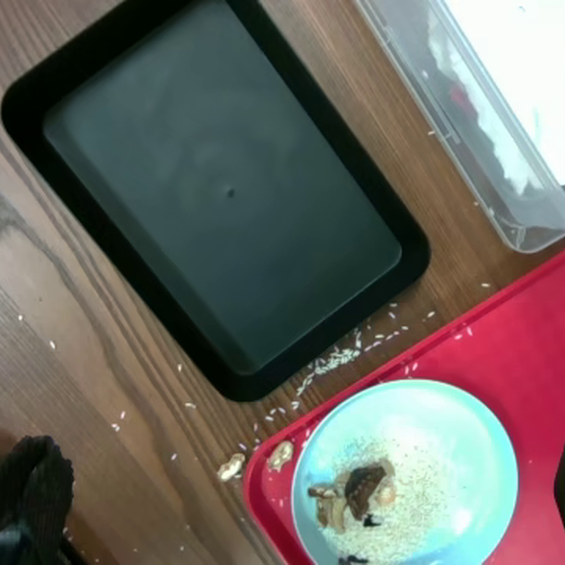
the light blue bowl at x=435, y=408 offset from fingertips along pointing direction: 26 cm
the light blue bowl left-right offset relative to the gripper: 10 cm right
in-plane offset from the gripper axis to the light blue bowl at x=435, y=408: 10 cm right; 21 cm down
